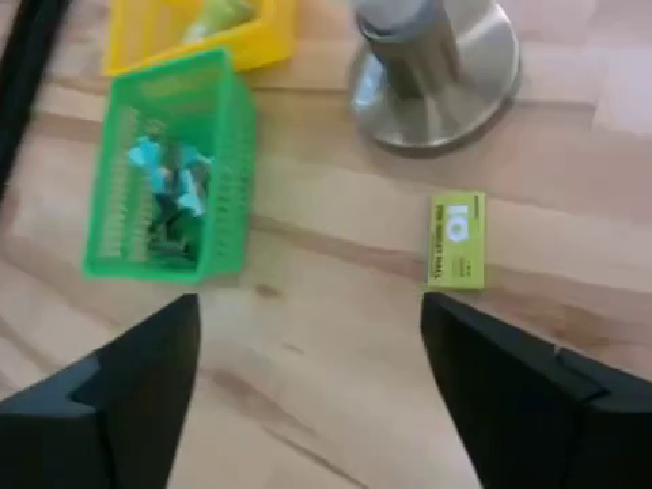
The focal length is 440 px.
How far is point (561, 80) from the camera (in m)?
0.233
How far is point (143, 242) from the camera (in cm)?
34.8
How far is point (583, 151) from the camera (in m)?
0.223
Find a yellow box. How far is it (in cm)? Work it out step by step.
Pixel: (455, 241)
Edge pixels: (455, 290), (457, 191)
Size in the image = √((457 - 455)² + (290 - 191)²) = 99 px
Physical size ≈ 5.3 cm
Depth = focal length · physical size / size in the image = 440 · 5.3 / 99 = 23.6 cm
